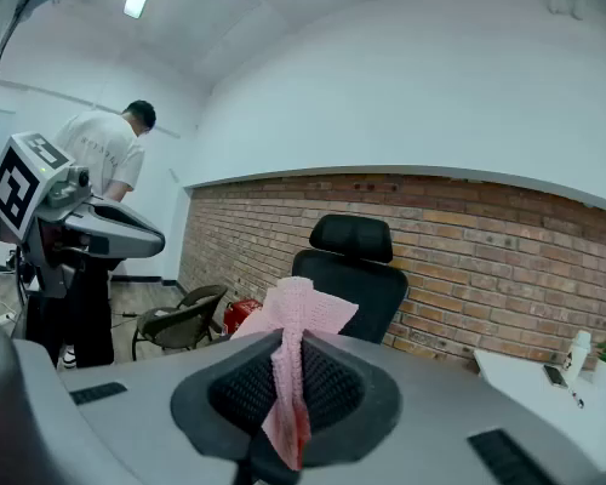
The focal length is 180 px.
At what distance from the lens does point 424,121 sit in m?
0.729

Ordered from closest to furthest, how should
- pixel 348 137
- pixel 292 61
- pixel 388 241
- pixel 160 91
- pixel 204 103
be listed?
pixel 388 241, pixel 348 137, pixel 292 61, pixel 160 91, pixel 204 103

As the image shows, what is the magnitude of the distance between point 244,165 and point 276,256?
35.06 inches

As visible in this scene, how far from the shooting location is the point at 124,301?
1.583 m

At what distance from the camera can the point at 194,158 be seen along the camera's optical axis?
230.1 centimetres

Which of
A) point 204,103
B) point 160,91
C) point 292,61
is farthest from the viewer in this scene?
point 204,103

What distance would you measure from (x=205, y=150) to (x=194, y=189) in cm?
69.6

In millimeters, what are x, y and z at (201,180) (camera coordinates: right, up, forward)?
(-1260, 775, 2001)

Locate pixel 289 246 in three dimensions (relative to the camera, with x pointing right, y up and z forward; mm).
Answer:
(-100, -31, 1315)

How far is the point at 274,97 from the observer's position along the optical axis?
1424 mm

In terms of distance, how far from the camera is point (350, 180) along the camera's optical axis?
109.8 cm

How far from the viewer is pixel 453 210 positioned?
0.770 metres

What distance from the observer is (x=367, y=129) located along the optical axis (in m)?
0.908

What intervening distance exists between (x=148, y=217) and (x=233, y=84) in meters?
2.378

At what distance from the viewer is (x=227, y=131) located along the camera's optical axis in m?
1.828

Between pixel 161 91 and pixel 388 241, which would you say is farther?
pixel 161 91

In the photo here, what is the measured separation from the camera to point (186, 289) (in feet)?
7.567

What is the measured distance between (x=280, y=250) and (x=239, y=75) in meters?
2.715

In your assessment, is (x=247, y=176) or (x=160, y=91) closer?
(x=247, y=176)

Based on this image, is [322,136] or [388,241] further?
[322,136]

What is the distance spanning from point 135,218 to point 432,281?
1.077 metres

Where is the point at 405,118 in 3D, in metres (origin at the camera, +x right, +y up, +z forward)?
(0.557, 0.647, 0.786)

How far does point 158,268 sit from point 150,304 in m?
0.783
